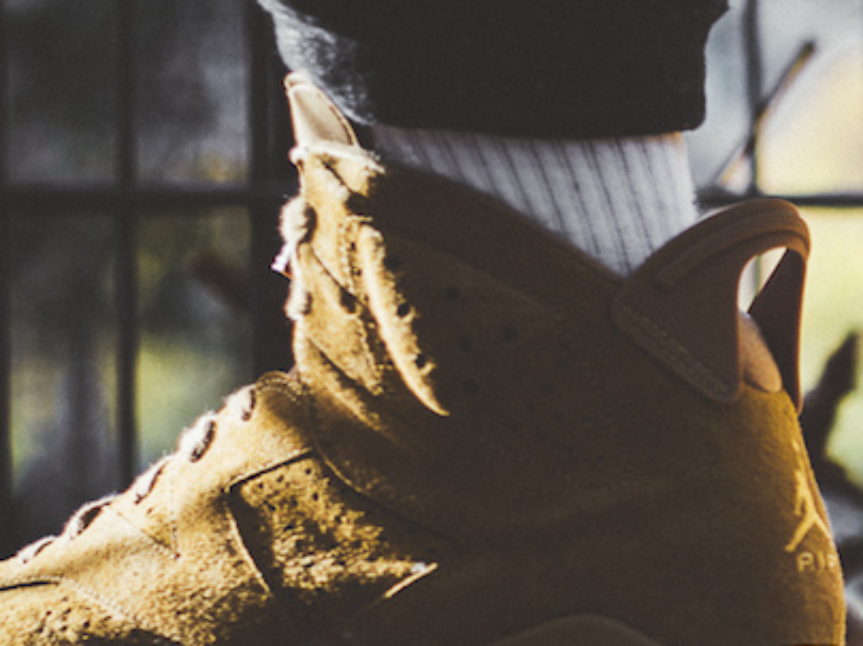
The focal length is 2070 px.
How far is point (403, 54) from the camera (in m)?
0.62
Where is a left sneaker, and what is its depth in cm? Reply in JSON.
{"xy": [431, 531], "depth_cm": 60.1}
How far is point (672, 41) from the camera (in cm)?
64.4
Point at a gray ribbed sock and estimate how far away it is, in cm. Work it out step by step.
Location: (565, 182)
Opposite edges: (373, 139), (693, 212)
Apparent span = √((693 - 373)² + (212 - 139)²) = 328 px
Real span ≈ 10.0 cm
Depth = focal length · real span / apparent span = 2070 · 10.0 / 328 = 63.1 cm
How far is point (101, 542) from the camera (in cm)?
63.1
